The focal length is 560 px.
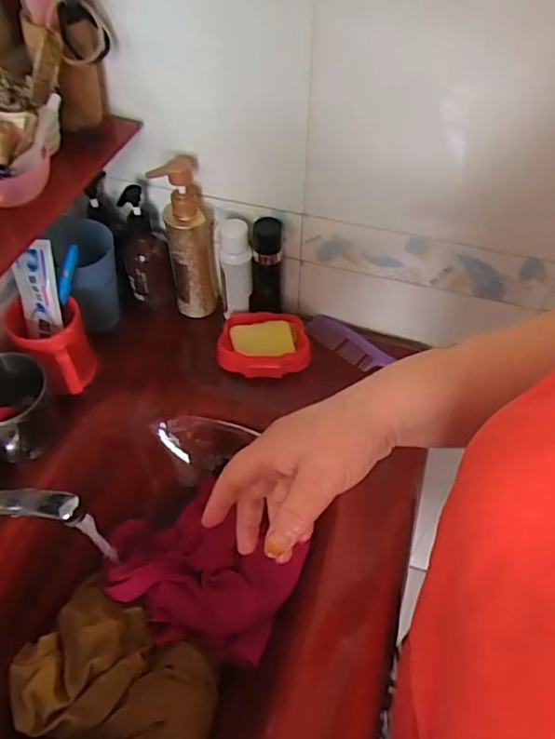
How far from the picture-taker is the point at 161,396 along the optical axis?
2.365ft

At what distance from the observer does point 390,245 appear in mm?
666

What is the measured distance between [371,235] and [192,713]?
0.542m

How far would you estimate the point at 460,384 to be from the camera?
0.366 meters

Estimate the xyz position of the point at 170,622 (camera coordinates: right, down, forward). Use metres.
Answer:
(-0.114, 0.271, 0.596)

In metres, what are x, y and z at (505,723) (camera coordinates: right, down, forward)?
(0.080, 0.124, 0.195)

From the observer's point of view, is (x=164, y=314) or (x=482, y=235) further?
(x=164, y=314)

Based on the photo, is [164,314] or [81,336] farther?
[164,314]

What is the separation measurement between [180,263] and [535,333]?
47.5 cm

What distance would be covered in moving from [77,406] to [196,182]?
314 mm

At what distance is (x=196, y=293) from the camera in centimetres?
75.3

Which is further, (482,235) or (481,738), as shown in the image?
(482,235)

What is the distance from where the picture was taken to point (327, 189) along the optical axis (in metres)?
0.626

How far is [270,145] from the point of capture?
61.2 centimetres

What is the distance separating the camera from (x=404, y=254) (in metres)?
0.670

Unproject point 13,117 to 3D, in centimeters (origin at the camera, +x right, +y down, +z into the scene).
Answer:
(-24.7, -23.5, 52.0)

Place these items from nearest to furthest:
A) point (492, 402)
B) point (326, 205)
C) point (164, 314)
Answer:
point (492, 402) < point (326, 205) < point (164, 314)

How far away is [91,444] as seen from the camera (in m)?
0.694

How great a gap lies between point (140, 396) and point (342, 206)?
0.342 meters

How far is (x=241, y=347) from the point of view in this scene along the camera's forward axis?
76.1cm

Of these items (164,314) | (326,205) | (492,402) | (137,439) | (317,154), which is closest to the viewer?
(492,402)

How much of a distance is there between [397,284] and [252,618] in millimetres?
428

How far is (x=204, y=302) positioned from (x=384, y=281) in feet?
0.800
